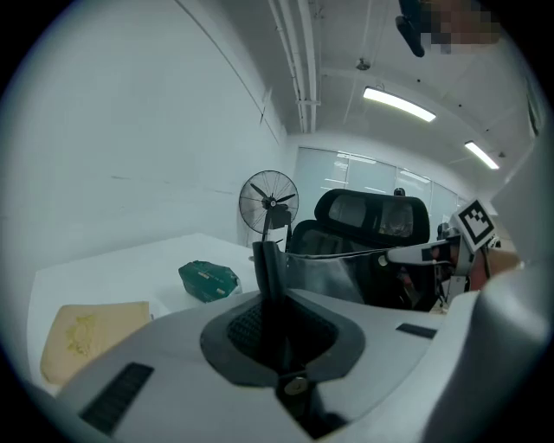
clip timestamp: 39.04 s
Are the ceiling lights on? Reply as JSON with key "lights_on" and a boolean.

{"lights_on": true}

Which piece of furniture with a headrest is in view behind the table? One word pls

Chair

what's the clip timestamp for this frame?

39.04 s

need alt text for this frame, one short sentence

Wrist-camera view of a white room with a table, a black office chair and a standing fan.

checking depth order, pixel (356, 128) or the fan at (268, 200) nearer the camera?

the fan at (268, 200)

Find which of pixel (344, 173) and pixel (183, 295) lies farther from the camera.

pixel (344, 173)

